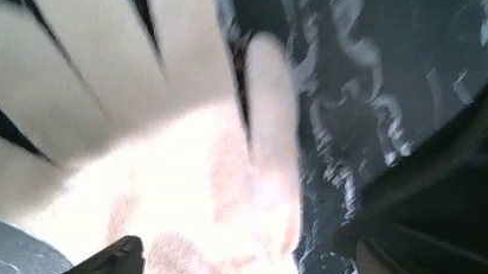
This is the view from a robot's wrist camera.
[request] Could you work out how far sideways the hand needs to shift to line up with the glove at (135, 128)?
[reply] That's 1.8 in left.
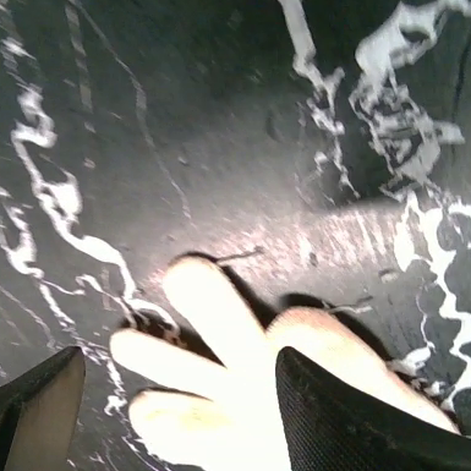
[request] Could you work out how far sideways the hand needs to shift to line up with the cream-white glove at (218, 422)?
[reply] That's 0.7 in right.
